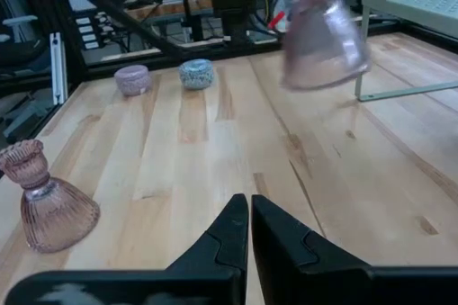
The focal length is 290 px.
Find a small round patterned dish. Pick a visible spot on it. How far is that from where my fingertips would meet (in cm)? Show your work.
Where the fingertips would meet: pixel (254, 210), depth ≈ 10.9 cm
Small round patterned dish: pixel (196, 70), depth ≈ 50.4 cm
Ahead = object depth - fingertip depth = 50.4 - 10.9 = 39.5 cm
Right of the fingertips ≈ -6.1 cm
Down from the fingertips ≈ -17.4 cm
Straight-line distance = sqrt(ahead^2 + right^2 + down^2) = sqrt(39.5^2 + (-6.1)^2 + (-17.4)^2) = 43.6 cm
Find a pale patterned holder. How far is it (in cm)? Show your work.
Position in the image: (60, 211)
Edges: (25, 140), (72, 245)
Span in pixels = sqrt((72 - 25)^2 + (245 - 140)^2) = 115 px
True span ≈ 10.2 cm
Distance = focal length * true span / span in pixels = 290 * 10.2 / 115 = 25.7 cm
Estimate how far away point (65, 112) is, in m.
0.519
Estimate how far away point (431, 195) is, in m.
0.261
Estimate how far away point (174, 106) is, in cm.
48.0
